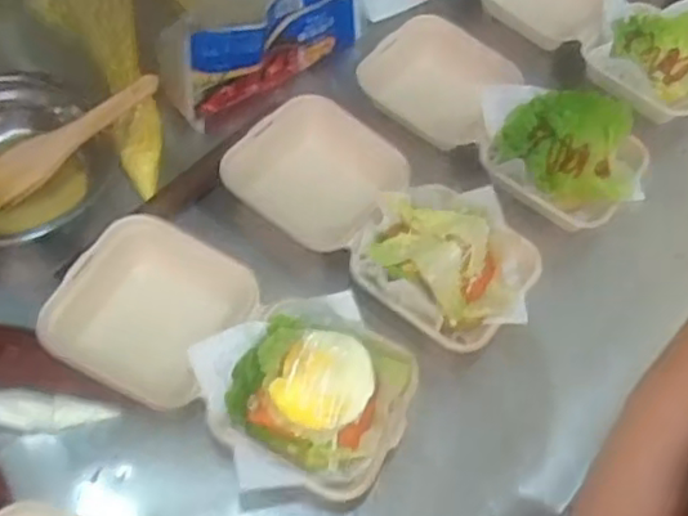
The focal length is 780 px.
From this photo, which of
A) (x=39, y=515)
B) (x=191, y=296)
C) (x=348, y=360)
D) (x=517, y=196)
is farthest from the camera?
(x=517, y=196)

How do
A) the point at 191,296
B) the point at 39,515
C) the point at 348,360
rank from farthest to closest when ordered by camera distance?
the point at 191,296 → the point at 348,360 → the point at 39,515

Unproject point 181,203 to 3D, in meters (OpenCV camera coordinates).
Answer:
(-0.165, -0.055, 0.789)

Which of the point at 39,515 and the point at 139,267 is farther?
the point at 139,267

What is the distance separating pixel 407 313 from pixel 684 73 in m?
0.477

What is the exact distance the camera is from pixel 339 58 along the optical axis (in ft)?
3.058

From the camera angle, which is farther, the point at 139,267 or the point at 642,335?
the point at 642,335

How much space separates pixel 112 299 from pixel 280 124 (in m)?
0.246

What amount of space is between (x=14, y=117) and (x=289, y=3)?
0.309 m

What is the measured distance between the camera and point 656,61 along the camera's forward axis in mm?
909

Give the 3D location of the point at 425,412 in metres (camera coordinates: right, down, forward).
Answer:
(0.076, 0.143, 0.734)

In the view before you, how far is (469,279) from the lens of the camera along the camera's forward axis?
2.291ft

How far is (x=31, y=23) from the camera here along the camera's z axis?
927 millimetres

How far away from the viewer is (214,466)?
647 mm

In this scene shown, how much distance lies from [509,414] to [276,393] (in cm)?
25.0

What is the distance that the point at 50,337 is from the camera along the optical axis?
64.7cm

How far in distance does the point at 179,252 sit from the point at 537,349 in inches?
13.78

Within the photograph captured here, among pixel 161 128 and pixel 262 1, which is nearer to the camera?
pixel 161 128

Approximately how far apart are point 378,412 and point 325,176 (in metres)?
0.286

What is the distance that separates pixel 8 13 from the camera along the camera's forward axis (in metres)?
0.913

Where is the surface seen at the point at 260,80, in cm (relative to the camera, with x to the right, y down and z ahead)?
(-9.1, -19.4, 84.4)

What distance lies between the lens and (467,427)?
2.409 ft

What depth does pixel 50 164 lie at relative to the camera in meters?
0.740
